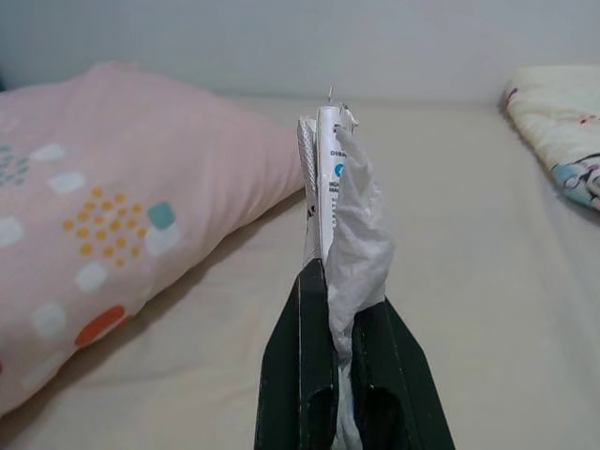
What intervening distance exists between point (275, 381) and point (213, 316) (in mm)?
296

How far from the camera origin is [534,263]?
1.309 feet

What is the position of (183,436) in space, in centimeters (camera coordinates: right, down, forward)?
(-8.1, 14.9, 26.0)

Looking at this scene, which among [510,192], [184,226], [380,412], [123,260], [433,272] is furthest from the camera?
[510,192]

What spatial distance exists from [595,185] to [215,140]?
444mm

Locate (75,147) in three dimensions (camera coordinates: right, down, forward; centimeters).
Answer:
(-19.0, -6.2, 31.7)

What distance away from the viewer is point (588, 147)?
1.694ft

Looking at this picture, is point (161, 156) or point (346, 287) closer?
point (346, 287)

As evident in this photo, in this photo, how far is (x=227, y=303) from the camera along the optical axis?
359 mm

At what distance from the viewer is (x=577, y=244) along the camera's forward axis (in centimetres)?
42.1

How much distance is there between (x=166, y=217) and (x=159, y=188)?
27 millimetres

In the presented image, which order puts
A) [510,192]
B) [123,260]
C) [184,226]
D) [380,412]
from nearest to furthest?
[380,412]
[123,260]
[184,226]
[510,192]

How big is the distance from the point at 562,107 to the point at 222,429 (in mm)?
733

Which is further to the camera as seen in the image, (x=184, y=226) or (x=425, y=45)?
(x=425, y=45)

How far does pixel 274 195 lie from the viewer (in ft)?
1.434

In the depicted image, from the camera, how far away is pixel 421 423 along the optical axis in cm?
6.2

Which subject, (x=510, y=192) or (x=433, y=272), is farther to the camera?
(x=510, y=192)

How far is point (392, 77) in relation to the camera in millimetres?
827

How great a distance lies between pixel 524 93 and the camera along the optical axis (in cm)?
73.2

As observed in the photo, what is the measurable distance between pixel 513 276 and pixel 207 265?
316 millimetres

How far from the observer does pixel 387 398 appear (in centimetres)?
6.5

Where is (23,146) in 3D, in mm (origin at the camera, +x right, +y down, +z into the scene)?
(-225, -61, 305)

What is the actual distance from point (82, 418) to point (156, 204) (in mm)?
168
